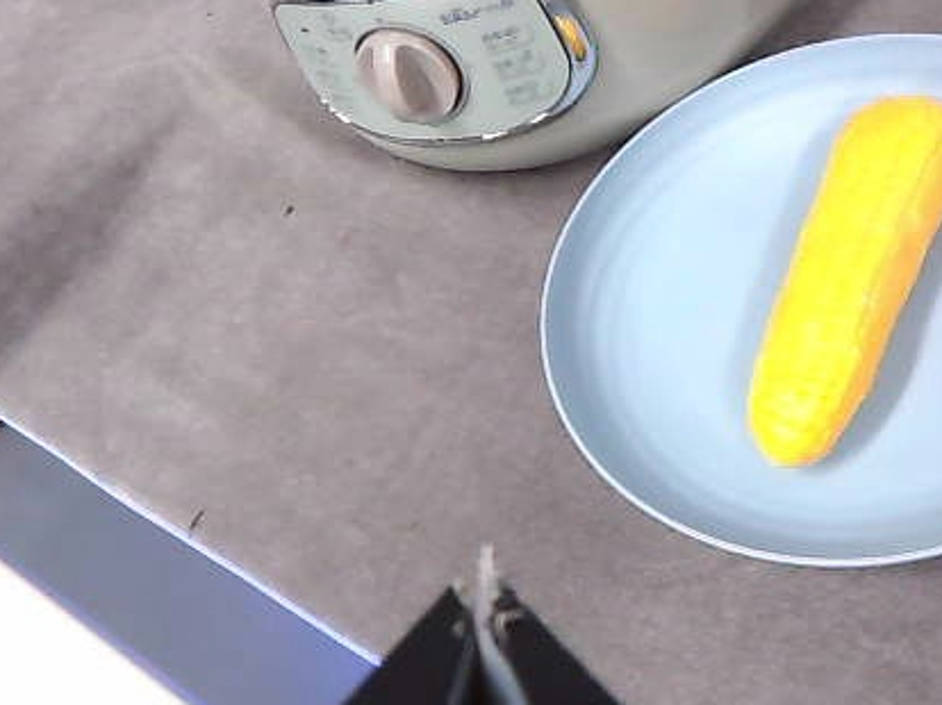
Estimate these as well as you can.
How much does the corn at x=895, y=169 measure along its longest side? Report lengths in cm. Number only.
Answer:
12.9
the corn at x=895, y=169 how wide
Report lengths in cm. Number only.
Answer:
3.6
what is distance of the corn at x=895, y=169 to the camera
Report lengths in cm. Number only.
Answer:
32.3
